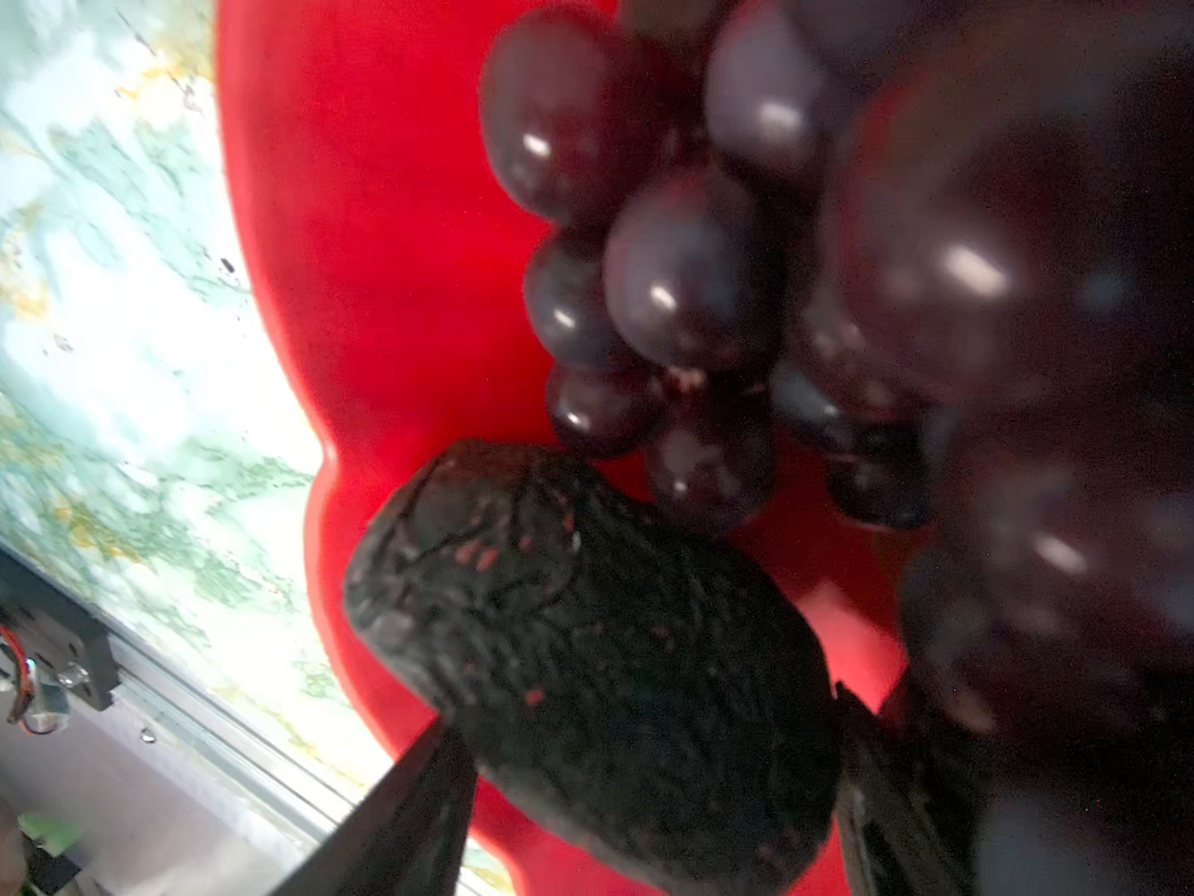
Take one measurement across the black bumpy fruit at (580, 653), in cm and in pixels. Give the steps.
Real size: about 7.9 cm
Edges: (367, 529), (835, 802)
Size in pixels = sqrt((835 - 367)^2 + (802 - 529)^2) = 542 px
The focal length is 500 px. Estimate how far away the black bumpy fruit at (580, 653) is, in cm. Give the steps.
Depth = focal length * real size / size in pixels = 500 * 7.9 / 542 = 7.3 cm
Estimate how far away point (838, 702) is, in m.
0.09
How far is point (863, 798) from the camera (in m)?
0.08
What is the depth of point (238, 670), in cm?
23.3
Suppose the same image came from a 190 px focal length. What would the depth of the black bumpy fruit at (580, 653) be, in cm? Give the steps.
Depth = focal length * real size / size in pixels = 190 * 7.9 / 542 = 2.8 cm
